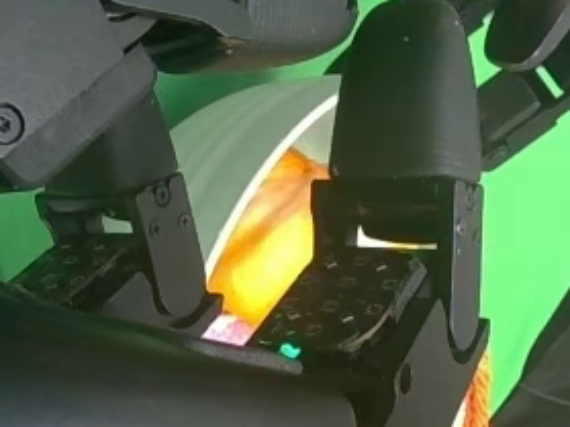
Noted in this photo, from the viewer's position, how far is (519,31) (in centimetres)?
26.2

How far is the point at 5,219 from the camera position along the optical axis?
285 mm

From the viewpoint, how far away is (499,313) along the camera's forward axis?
2.325ft

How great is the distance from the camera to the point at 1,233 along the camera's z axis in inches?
11.23
